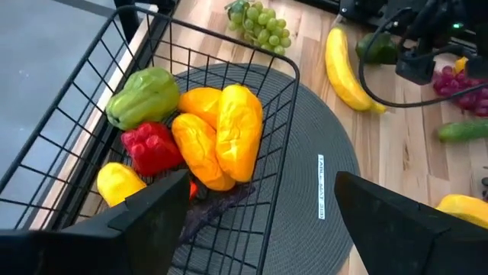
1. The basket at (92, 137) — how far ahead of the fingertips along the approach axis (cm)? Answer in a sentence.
Measured along the approach axis, the fingertips are short of the basket at (92, 137) by 20.9cm.
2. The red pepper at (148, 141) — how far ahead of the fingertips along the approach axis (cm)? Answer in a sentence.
Measured along the approach axis, the fingertips are short of the red pepper at (148, 141) by 16.5cm.
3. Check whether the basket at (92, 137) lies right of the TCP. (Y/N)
N
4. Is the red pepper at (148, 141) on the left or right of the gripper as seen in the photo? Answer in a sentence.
Relative to the end effector, the red pepper at (148, 141) falls on the left.
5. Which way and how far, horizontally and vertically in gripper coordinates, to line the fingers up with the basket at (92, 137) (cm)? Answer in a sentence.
To line the gripper up with the basket at (92, 137) in its own frame, it should move 21.3cm to the left and 5.3cm down.
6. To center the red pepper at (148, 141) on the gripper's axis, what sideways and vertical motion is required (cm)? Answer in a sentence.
In the gripper's own frame, pointing the fingers straight at the red pepper at (148, 141) calls for a shift of 12.1cm to the left and 4.2cm down.
